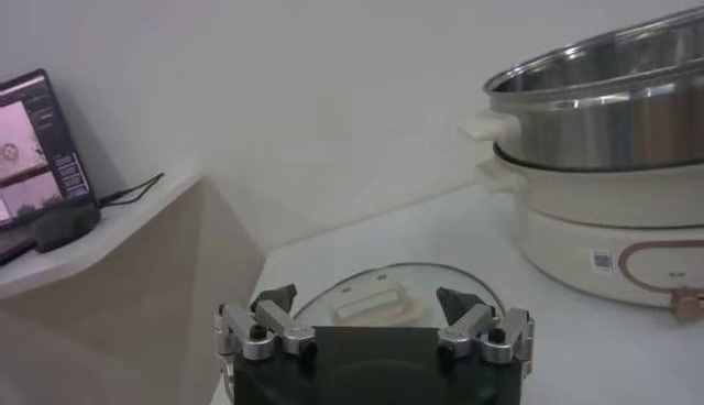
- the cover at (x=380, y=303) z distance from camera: 39.2 cm
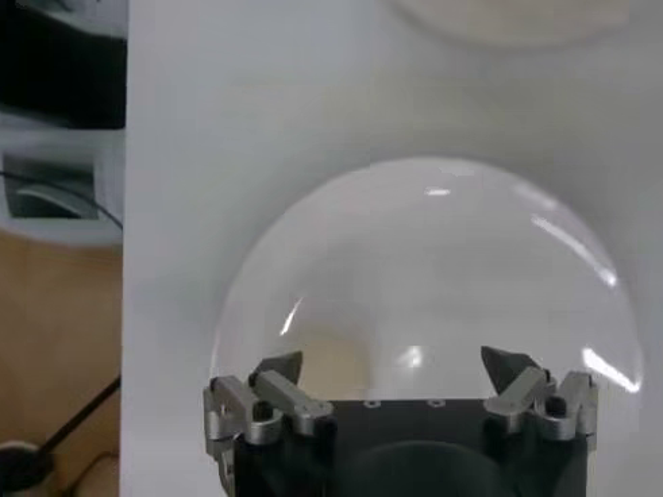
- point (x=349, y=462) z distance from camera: 13.2 cm
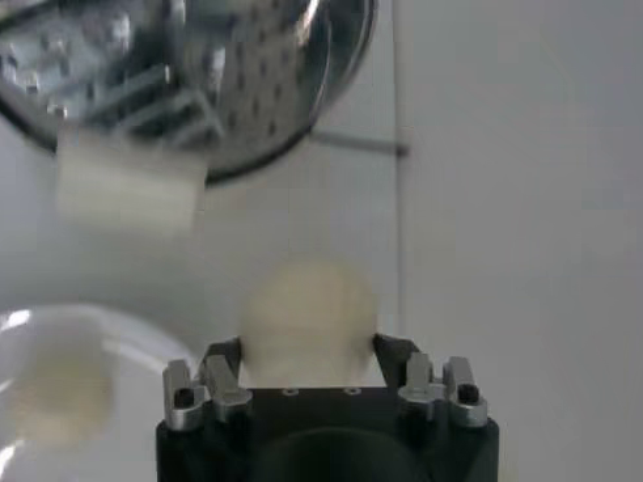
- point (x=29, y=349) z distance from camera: 36.0 cm
